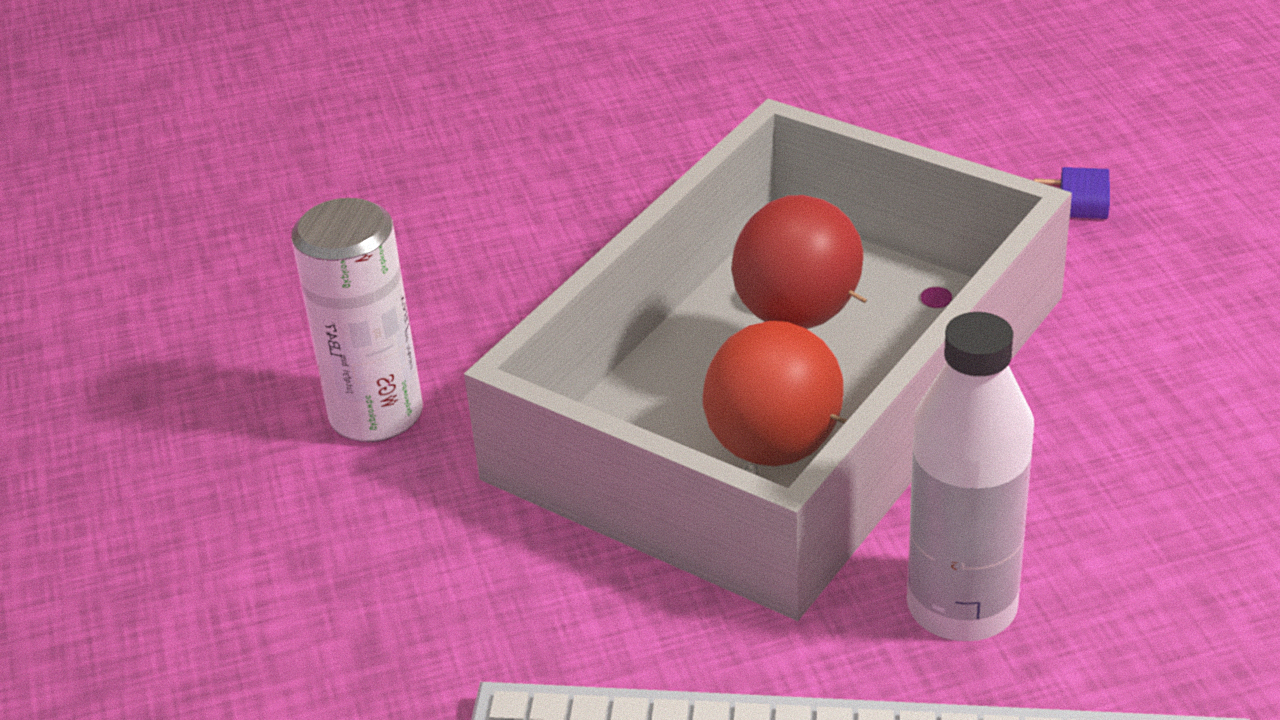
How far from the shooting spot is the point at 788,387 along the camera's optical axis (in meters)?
1.044

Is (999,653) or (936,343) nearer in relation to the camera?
(999,653)

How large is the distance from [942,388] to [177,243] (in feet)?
1.875

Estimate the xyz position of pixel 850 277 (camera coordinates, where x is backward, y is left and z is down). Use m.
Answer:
(-1.083, -0.112, -0.044)

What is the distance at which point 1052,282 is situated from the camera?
117.1 centimetres

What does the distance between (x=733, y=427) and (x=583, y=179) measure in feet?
1.031

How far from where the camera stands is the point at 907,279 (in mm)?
1212

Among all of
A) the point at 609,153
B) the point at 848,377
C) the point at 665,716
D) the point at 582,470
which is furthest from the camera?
the point at 609,153

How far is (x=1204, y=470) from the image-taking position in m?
1.077

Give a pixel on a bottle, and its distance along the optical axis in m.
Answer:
(969, 485), 0.928 m

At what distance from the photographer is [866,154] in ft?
3.948

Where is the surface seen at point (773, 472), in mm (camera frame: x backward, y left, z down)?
(-1090, -71, 60)

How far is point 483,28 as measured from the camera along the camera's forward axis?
1.471m

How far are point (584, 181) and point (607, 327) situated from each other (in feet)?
0.654

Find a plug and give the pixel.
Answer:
(1085, 191)

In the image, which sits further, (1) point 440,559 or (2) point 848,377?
(2) point 848,377

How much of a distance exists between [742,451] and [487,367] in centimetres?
14.0

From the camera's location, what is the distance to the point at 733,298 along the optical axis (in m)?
1.208

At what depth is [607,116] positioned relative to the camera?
1.372 metres
